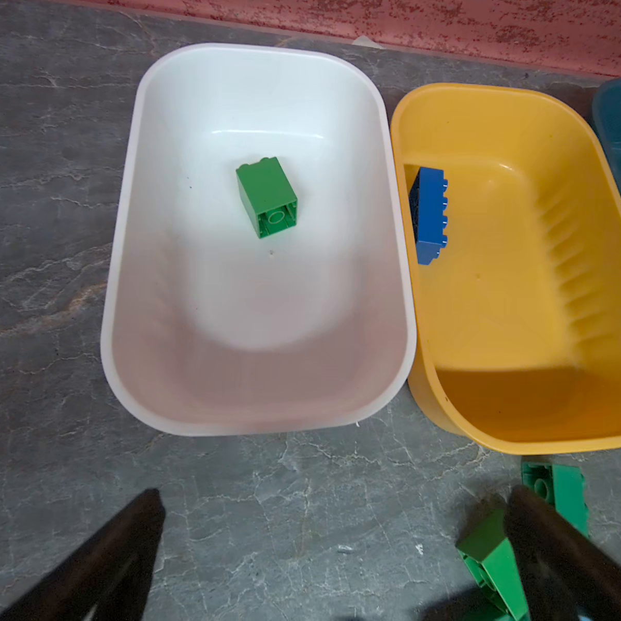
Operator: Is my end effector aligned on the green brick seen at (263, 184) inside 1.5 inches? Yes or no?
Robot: No
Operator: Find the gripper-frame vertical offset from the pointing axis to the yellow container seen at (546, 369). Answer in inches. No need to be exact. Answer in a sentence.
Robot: The TCP, moving up or down in gripper coordinates to center on the yellow container seen at (546, 369), needs to go 3 inches down.
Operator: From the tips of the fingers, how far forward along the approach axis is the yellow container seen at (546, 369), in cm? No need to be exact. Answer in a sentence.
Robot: The approach depth from the fingertips to the yellow container seen at (546, 369) is about 16 centimetres.
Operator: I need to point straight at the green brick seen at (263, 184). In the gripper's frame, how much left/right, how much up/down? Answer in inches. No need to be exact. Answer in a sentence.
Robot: Aligning the claw with the green brick seen at (263, 184) in the end effector's frame takes 2 inches left and 2 inches up.
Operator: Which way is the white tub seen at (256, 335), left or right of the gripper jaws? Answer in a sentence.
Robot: To bring the tool in line with the white tub seen at (256, 335), nudge it left.
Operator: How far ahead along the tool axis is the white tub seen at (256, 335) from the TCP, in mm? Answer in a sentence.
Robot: The forward distance from the fingertips along the gripper's axis to the white tub seen at (256, 335) is 153 millimetres.
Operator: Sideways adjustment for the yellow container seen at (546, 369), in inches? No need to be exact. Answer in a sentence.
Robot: In the left-right direction, the yellow container seen at (546, 369) is displaced from the claw by 7 inches right.
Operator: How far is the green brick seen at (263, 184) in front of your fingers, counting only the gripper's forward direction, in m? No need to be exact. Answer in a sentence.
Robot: The fingertips would draw level with the green brick seen at (263, 184) after a forward move of 0.20 metres.
